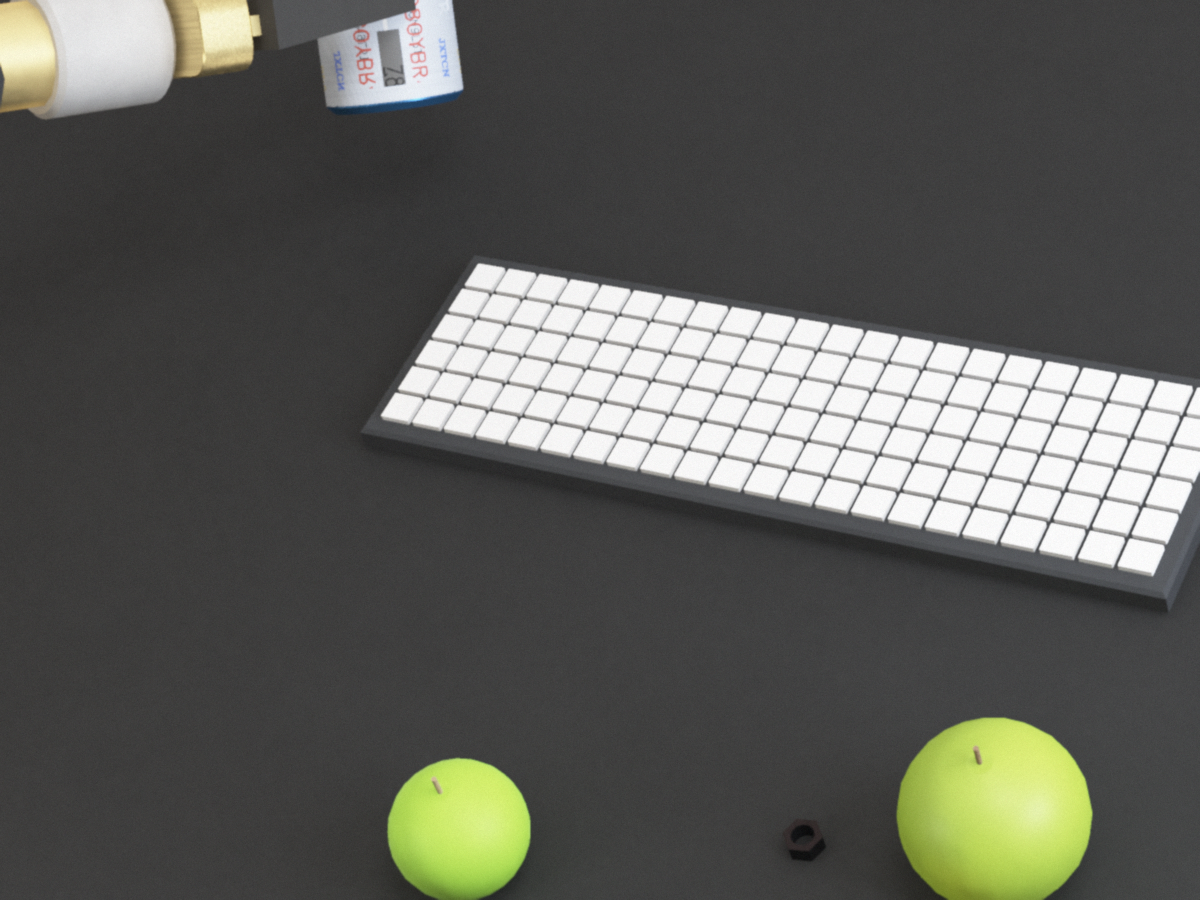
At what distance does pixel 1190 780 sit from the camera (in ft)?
4.29

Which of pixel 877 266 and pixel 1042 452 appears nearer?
pixel 1042 452

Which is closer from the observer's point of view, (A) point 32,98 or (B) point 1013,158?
(A) point 32,98

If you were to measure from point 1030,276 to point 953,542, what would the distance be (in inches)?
7.31

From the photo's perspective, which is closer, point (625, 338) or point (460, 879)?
point (460, 879)

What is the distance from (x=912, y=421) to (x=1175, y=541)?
0.492 feet

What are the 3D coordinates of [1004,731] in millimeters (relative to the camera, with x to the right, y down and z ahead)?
(168, 117, 1261)

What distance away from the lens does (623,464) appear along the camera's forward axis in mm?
1492

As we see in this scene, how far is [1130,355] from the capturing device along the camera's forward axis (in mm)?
1479

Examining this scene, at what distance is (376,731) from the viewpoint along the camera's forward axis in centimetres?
144.1

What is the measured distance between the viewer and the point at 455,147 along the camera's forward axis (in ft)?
5.62

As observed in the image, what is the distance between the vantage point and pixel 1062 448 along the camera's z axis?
4.684 ft

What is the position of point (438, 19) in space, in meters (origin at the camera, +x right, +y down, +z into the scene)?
(-0.086, -0.228, 1.608)

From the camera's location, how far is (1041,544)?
4.581ft

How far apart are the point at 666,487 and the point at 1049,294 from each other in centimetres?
21.9

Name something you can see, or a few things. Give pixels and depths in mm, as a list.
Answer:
- nut (801,831): 1336 mm

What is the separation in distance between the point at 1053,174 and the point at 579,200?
0.26m

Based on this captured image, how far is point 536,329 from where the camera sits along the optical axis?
1575mm
